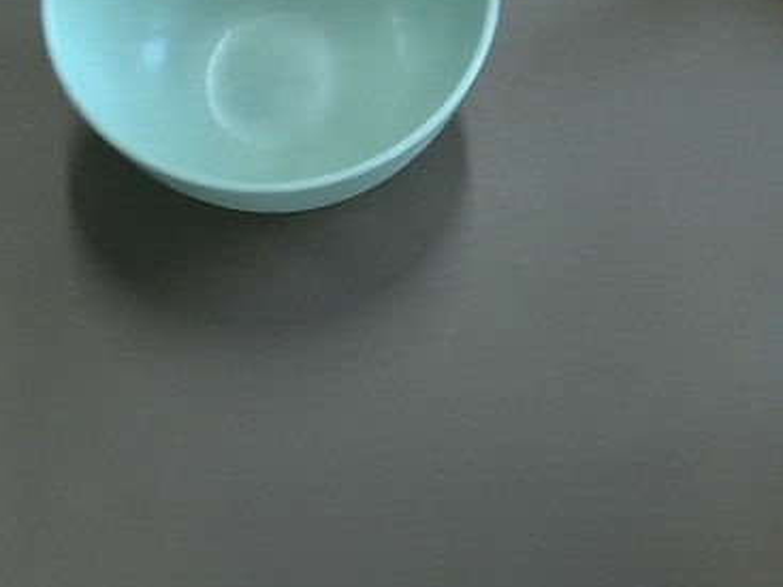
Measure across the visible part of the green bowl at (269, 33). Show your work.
Actual size ≈ 12.8 cm
Edges: (45, 39), (491, 39)
Size in the image = 491 − 45 = 446 px
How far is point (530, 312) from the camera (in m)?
0.32
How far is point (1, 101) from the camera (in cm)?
34.6
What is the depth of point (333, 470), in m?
0.31
